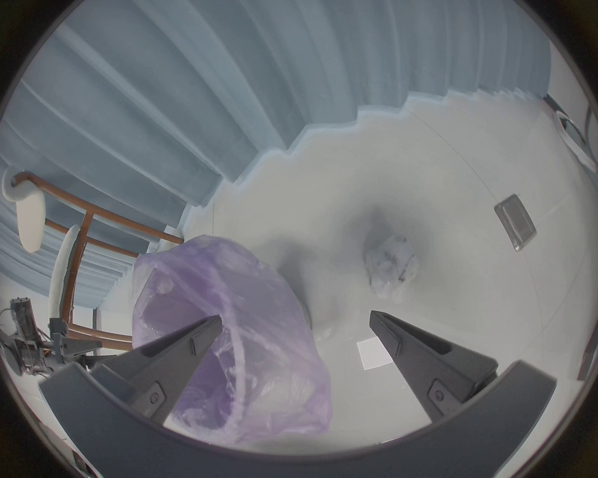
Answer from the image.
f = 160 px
Q1. How far are point column 333, row 113 and point column 291, row 109 from each other?
[a] 20.1 centimetres
[b] 12.9 centimetres
A1. b

Q2. How far are point column 264, row 141 and point column 293, row 232 from each other?
[a] 35.0 centimetres
[b] 22.5 centimetres
[c] 14.5 centimetres
[d] 54.5 centimetres
A2. a

Q3. How far are point column 276, row 194 and point column 358, row 173 from each other?
[a] 35.9 centimetres
[b] 23.9 centimetres
A3. b

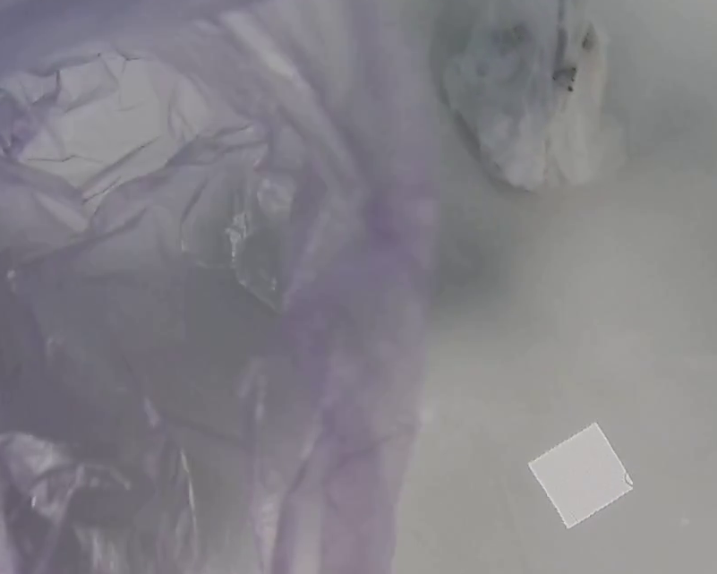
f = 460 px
Q4. How far are point column 351, row 223 and point column 670, row 0 from each other?
[a] 26.0 centimetres
[b] 50.0 centimetres
A4. a

Q5. How far are point column 559, row 120 and point column 453, row 192 from each other?
[a] 8.1 centimetres
[b] 2.0 centimetres
[c] 4.0 centimetres
A5. a

Q6. How far are point column 169, row 73 and point column 297, row 208 from each other?
[a] 14.8 centimetres
[b] 25.3 centimetres
[c] 43.4 centimetres
A6. a

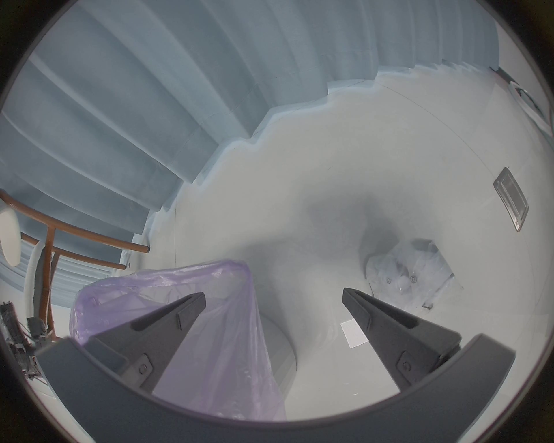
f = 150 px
Q7. How far are point column 295, row 247 and point column 161, row 139 from each other?
[a] 20.5 centimetres
[b] 40.5 centimetres
A7. b

Q8. How far are point column 332, row 339 and point column 176, row 248 from each other?
[a] 158.7 centimetres
[b] 24.5 centimetres
[c] 45.7 centimetres
[d] 85.1 centimetres
A8. c

Q9. How far are point column 222, row 138 and point column 326, row 309 from each other?
[a] 23.6 centimetres
[b] 51.3 centimetres
A9. b

